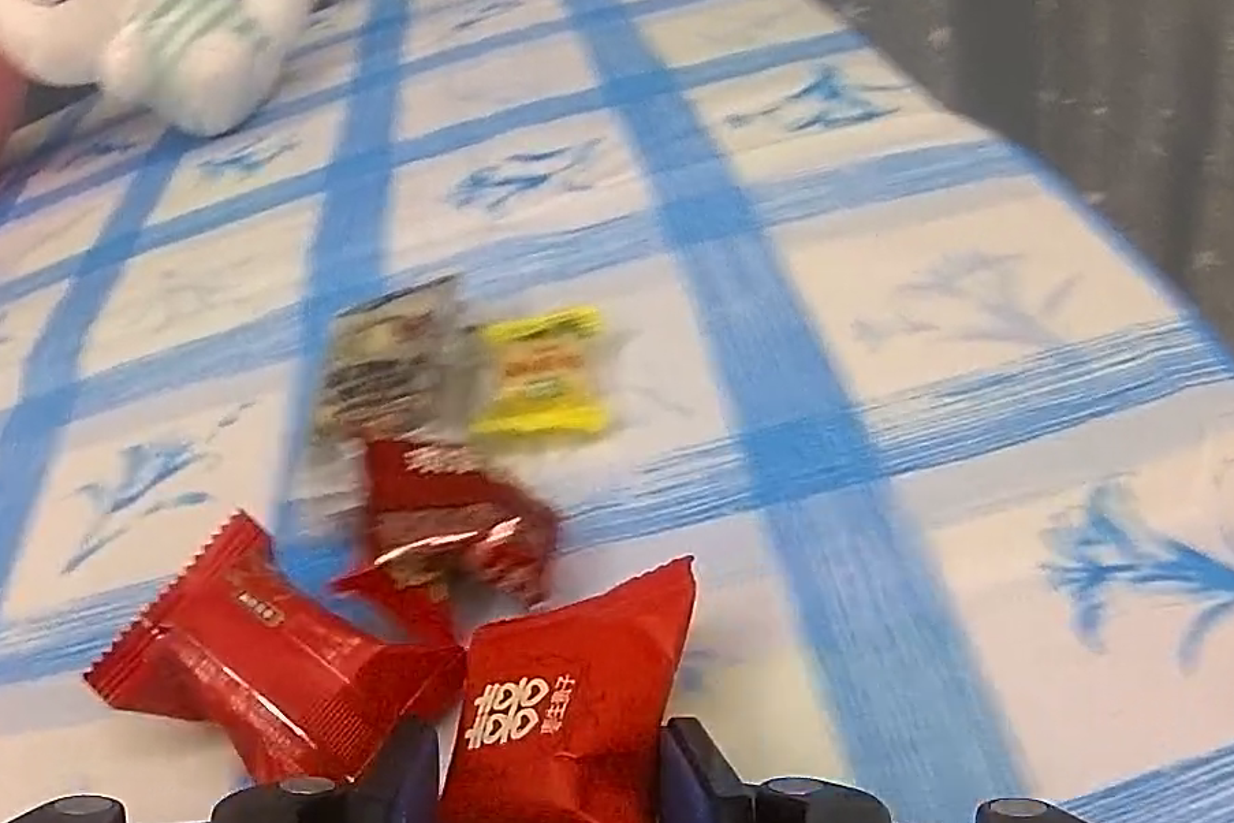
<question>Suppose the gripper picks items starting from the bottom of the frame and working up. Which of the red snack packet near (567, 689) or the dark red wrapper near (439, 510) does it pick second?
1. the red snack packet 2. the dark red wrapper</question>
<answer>2</answer>
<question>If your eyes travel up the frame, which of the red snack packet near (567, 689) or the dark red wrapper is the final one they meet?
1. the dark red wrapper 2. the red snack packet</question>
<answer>1</answer>
